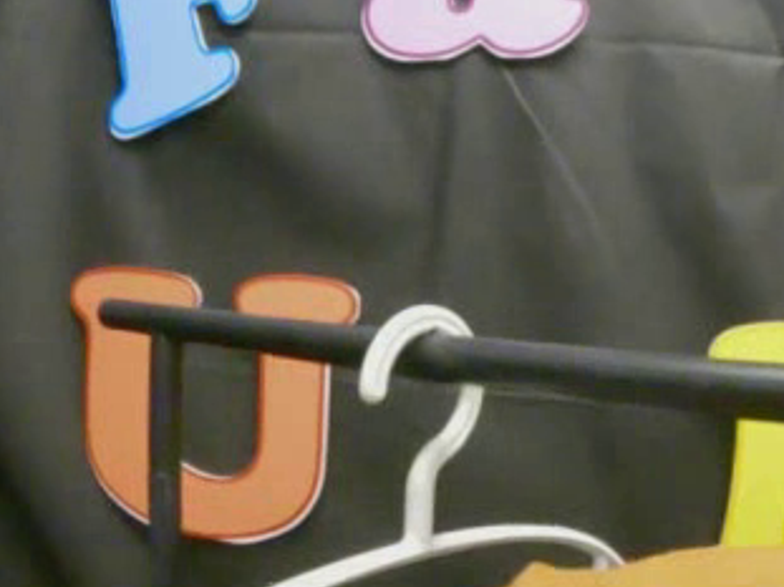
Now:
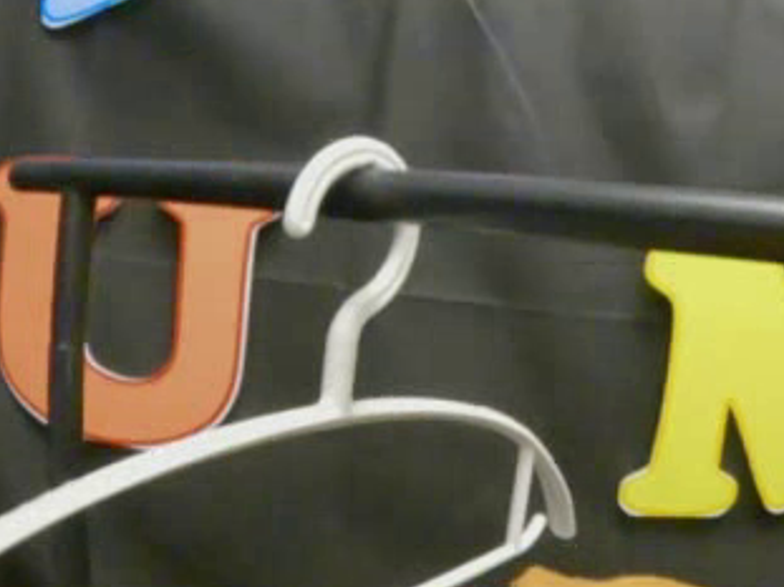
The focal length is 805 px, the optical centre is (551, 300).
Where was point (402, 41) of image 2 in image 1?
[461, 145]
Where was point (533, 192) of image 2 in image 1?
[587, 363]
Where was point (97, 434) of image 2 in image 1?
[193, 531]
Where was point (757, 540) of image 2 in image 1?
out of view
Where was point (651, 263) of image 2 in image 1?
[718, 350]
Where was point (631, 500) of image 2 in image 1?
hidden
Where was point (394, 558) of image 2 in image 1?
out of view
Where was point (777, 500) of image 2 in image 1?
out of view
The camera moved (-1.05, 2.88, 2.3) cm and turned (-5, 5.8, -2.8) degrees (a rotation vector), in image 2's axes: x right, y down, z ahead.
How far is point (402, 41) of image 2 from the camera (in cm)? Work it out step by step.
In image 1: (461, 145)
Lens distortion: too large to triangulate
Depth by eye ≈ 64.2 cm
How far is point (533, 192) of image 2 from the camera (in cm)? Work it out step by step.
In image 1: (587, 363)
Lens distortion: too large to triangulate
Depth by eye ≈ 19.4 cm
